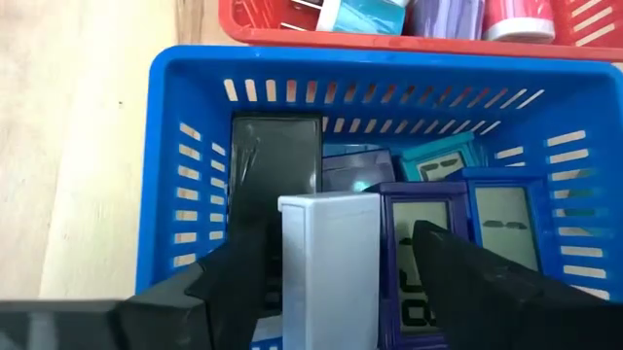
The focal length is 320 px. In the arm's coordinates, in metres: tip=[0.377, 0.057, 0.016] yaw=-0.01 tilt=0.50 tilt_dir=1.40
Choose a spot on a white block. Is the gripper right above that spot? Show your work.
White block: pixel (338, 302)
Going straight down, the gripper lands at: (343, 232)
Offset right in the image ≈ -0.005 m
Offset up in the image ≈ -0.019 m
Image right, in the arm's axes = (cos(yaw), sin(yaw)) = (cos(-0.01), sin(-0.01)) = (1.000, -0.010)
Image up, in the arm's axes = (-sin(yaw), cos(yaw)) = (0.010, 1.000)
Move = offset right × image right + offset up × image up = -0.005 × (1.000, -0.010) + (-0.019) × (0.010, 1.000) = (-0.005, -0.019) m
Goal = tip + move = (0.377, 0.057) + (-0.005, -0.019) = (0.372, 0.038) m
Length of the move = √((-0.005)² + (-0.019)²) = 0.01965 m
Lined up (within 0.02 m)? 0.01965 < 0.02, so yes
